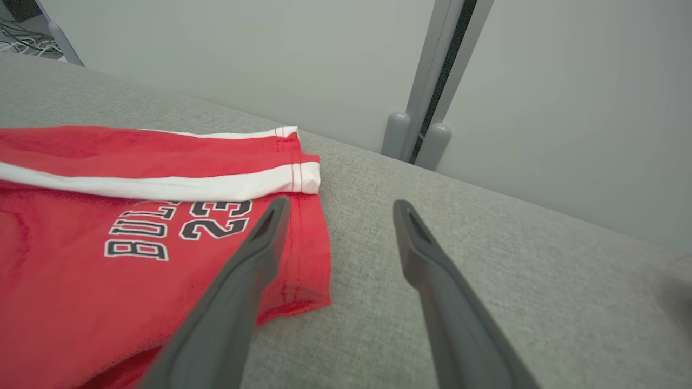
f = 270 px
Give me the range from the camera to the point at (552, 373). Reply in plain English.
From the lens, the point at (552, 373) is about 11.8 cm away.
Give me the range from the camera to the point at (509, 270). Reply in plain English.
From the lens, the point at (509, 270) is about 15.7 cm away.
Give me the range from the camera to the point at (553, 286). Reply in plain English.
From the lens, the point at (553, 286) is about 15.2 cm away.
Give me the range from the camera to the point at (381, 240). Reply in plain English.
From the lens, the point at (381, 240) is about 15.9 cm away.
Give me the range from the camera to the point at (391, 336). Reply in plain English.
From the lens, the point at (391, 336) is about 12.1 cm away.
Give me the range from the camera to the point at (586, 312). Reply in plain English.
From the lens, the point at (586, 312) is about 14.3 cm away.
